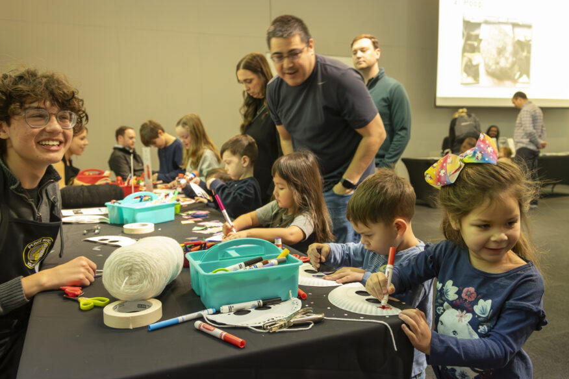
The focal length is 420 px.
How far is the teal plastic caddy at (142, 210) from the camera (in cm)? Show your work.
Edges: (106, 204), (177, 203)
Physical span across the view ≈ 32.1 cm
Apparent span = sqrt((177 - 106)^2 + (204 - 203)^2) = 71 px
Distance = focal length * physical span / apparent span = 420 * 32.1 / 71 = 189.9 cm
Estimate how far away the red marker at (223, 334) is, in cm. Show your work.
Edges: (194, 323), (245, 345)
Physical span across the view ≈ 10.3 cm
Apparent span = sqrt((245 - 194)^2 + (345 - 323)^2) = 56 px
Distance = focal length * physical span / apparent span = 420 * 10.3 / 56 = 77.2 cm
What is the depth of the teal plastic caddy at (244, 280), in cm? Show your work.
Edges: (190, 276), (302, 263)
Physical span across the view ≈ 24.9 cm
Apparent span = sqrt((302 - 190)^2 + (276 - 263)^2) = 113 px
Distance = focal length * physical span / apparent span = 420 * 24.9 / 113 = 92.5 cm
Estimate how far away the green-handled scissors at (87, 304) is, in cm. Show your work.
Edges: (65, 298), (107, 298)
Physical span across the view ≈ 9.2 cm
Apparent span = 107 - 65 = 42 px
Distance = focal length * physical span / apparent span = 420 * 9.2 / 42 = 92.0 cm
